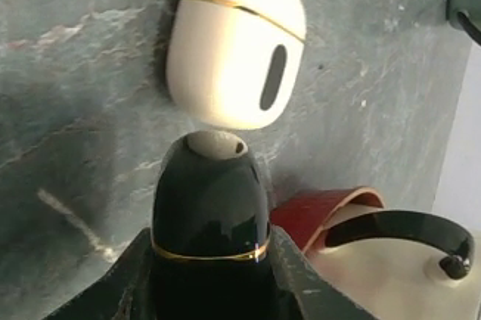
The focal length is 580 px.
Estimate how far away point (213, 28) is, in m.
0.140
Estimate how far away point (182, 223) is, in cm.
11.1
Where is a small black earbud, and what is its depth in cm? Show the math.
Location: (210, 270)
Opposite edges: (154, 252), (266, 252)
Size in pixels = 266 - 154 = 112 px
True size ≈ 2.2 cm
Depth = focal length * true size / size in pixels = 580 * 2.2 / 112 = 11.4 cm
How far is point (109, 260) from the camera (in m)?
0.154
